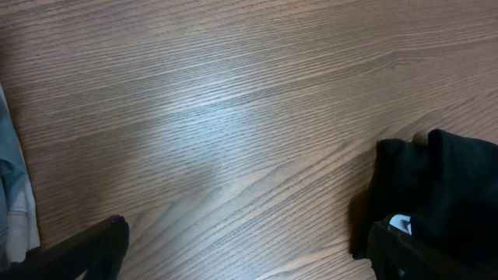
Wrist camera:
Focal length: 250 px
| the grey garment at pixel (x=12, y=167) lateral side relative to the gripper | left |
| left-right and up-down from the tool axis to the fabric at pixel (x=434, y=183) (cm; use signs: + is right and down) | [24.2, 12.3] |
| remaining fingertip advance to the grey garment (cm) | 9.2 |
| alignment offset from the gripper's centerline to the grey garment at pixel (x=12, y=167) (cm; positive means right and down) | [-18.1, 3.1] |
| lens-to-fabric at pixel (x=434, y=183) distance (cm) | 32.7 |
